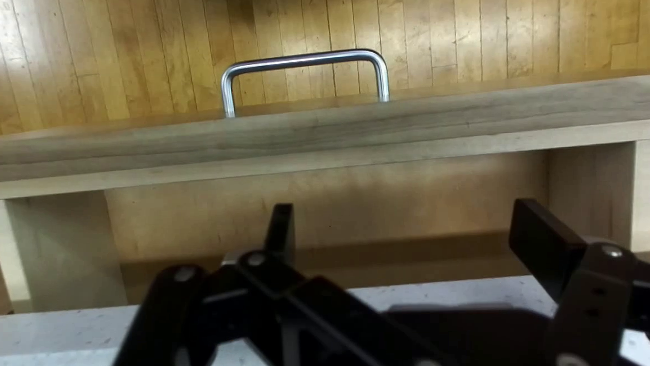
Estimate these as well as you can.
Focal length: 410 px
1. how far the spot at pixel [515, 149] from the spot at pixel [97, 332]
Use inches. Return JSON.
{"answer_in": 8.4}
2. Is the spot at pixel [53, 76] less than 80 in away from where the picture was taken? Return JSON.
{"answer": true}
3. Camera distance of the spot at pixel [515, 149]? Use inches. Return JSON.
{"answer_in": 8.1}
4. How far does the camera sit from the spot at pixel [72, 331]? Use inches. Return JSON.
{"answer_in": 7.2}
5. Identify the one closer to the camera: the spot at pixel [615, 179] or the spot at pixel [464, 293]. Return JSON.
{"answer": "spot at pixel [464, 293]"}
